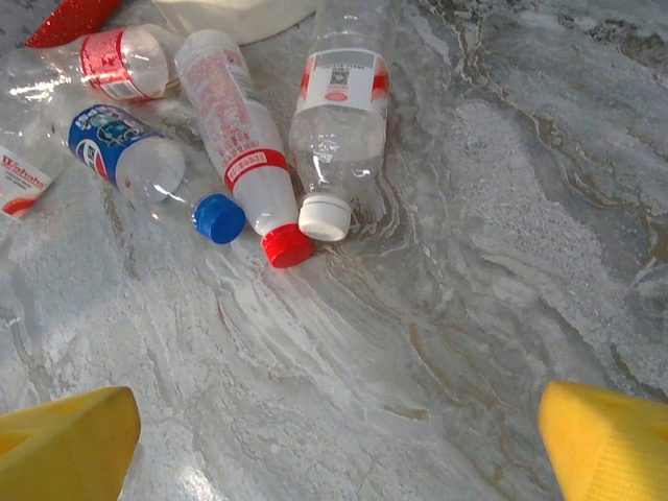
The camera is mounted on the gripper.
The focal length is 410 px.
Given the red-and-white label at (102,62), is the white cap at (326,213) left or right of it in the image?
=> right
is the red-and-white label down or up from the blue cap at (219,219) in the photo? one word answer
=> up
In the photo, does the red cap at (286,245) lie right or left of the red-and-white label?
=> right
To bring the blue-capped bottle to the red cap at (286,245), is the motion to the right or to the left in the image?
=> right
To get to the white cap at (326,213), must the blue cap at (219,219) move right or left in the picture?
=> right
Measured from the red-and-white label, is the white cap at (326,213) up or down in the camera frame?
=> down
